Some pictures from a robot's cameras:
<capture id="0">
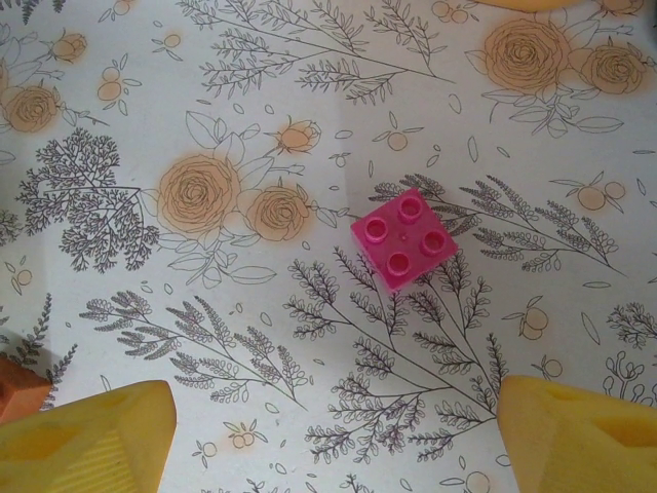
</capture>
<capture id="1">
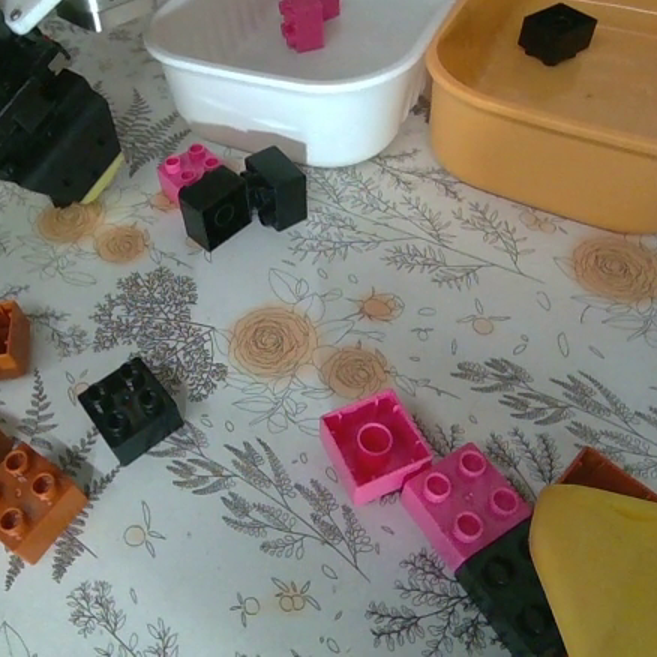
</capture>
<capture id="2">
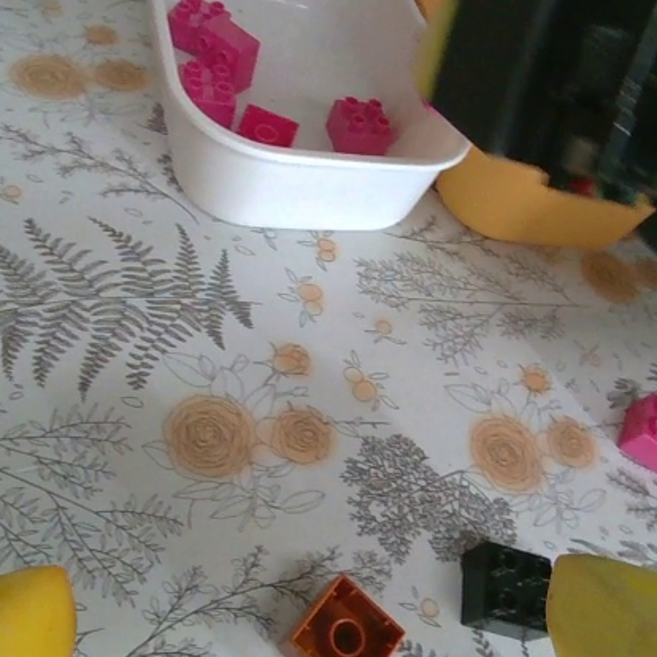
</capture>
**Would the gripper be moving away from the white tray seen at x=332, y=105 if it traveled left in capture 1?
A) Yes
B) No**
A)

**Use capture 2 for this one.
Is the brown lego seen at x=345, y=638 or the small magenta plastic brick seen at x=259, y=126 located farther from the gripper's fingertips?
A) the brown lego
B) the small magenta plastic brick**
B)

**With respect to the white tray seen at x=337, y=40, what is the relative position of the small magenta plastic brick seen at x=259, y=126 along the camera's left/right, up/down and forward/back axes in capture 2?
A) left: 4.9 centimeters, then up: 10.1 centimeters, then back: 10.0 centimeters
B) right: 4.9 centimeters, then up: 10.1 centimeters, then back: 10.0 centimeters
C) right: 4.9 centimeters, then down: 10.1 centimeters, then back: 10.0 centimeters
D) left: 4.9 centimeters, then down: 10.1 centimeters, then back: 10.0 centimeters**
D)

